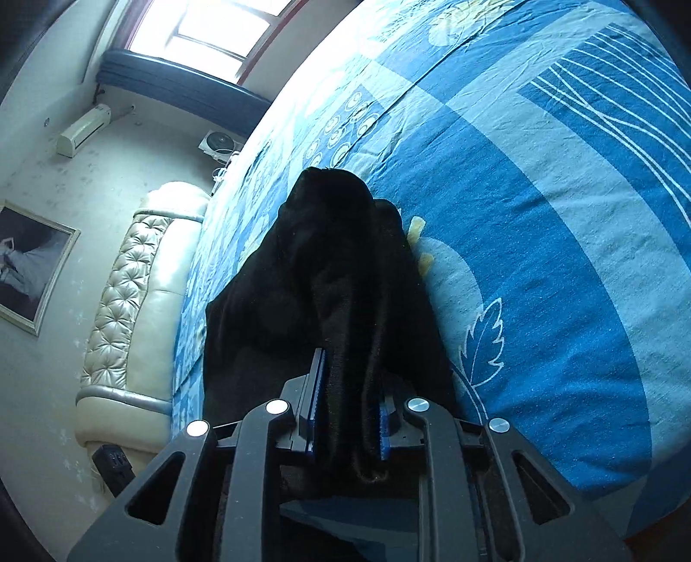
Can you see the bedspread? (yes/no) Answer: yes
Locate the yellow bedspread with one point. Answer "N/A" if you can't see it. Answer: N/A
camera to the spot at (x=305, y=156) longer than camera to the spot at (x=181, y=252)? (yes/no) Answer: no
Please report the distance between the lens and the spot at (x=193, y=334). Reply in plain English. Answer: The camera sees the spot at (x=193, y=334) at a depth of 780 millimeters.
